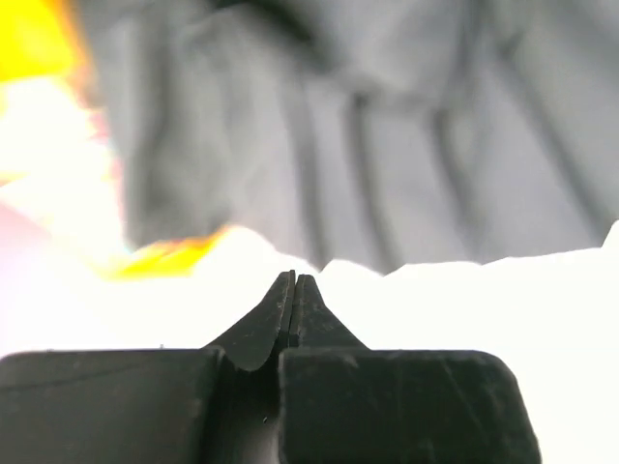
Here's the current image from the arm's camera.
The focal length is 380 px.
Could you work out the distance between point (511, 182) and point (559, 92) in centimeters?
Answer:
About 6.3 cm
Let me know the depth of point (297, 337). I need it in centimeters.
Answer:
About 8.3 cm
Tell me the distance between the camera and point (228, 304). I need it in centimeters.
Answer:
About 57.7 cm
point (478, 304) or point (511, 182) nearer to camera
Answer:
Point (511, 182)
Which one is less deep in the scene, point (559, 92) or point (14, 218)?
Answer:
Point (559, 92)
What is the Euclidean distance between point (14, 150) and point (297, 337) in centimeters?
Answer:
About 62.4 cm
